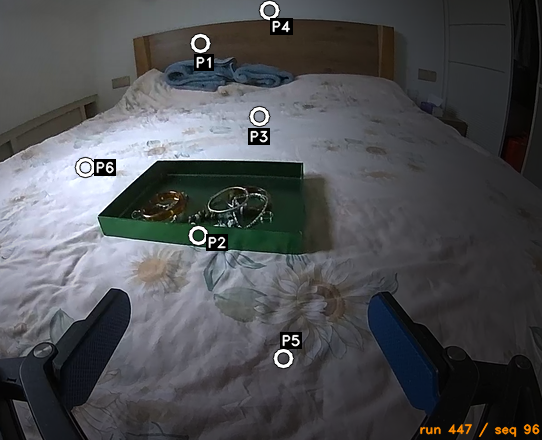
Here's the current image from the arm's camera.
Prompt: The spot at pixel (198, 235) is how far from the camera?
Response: The camera is 35.2 centimetres from the spot at pixel (198, 235).

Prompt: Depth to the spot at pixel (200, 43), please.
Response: Maybe 158.9 centimetres.

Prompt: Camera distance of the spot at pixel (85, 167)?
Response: Somewhere near 61.9 centimetres.

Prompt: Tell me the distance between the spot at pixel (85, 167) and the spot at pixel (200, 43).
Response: About 143.6 centimetres apart.

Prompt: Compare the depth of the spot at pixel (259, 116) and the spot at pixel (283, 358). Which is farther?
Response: The spot at pixel (259, 116) sits farther back.

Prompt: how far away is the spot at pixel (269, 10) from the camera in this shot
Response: Approximately 151.1 centimetres.

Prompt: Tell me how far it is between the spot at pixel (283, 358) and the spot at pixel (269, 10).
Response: It's about 199.8 centimetres.

